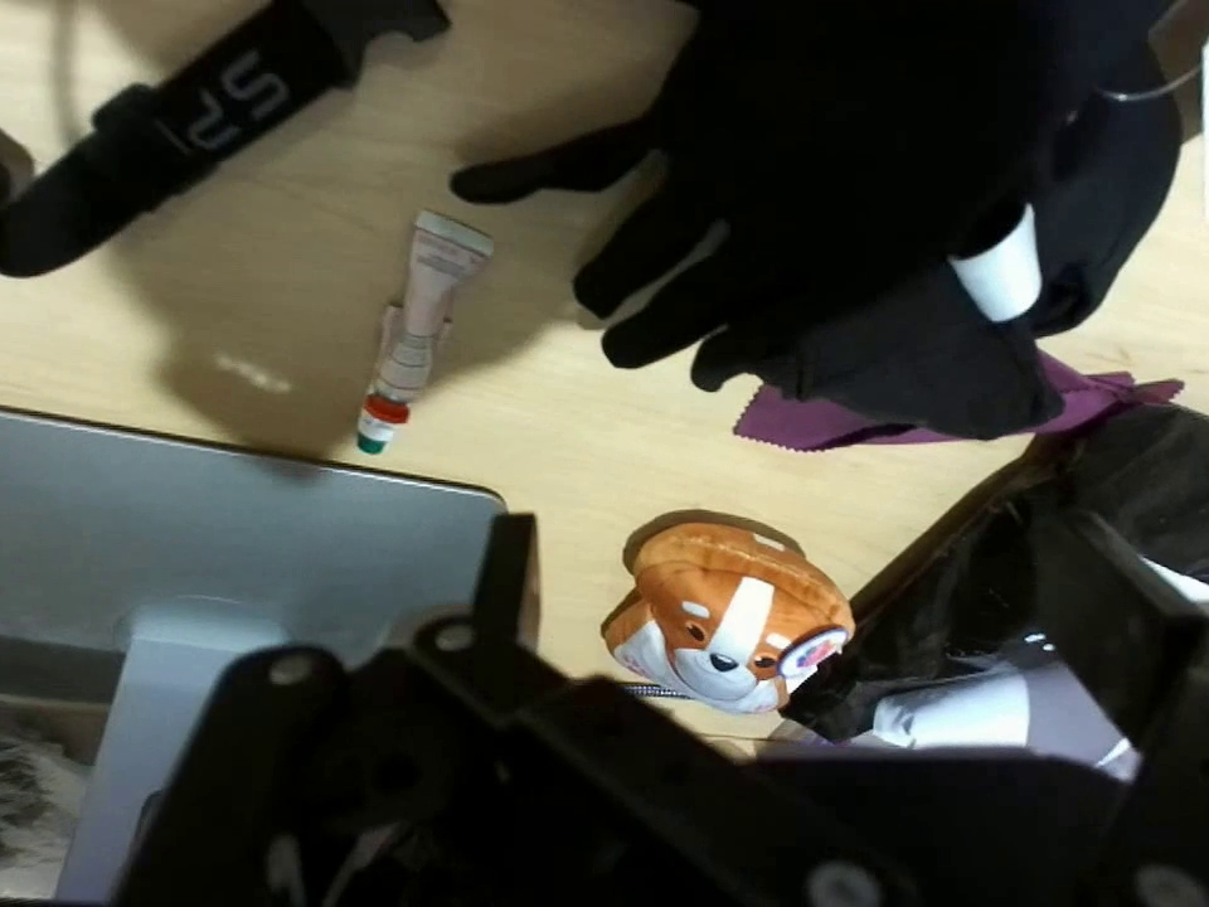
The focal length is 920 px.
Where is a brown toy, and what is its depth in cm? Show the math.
Pixel: (729, 621)
Edges: (634, 575), (832, 653)
Apparent span = √((832 - 634)² + (653 - 575)²) = 213 px
Actual span ≈ 10.9 cm
Depth = focal length · actual span / apparent span = 920 · 10.9 / 213 = 47.1 cm
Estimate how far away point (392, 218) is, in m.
0.321
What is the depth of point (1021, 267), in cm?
26.9
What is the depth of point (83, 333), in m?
0.341
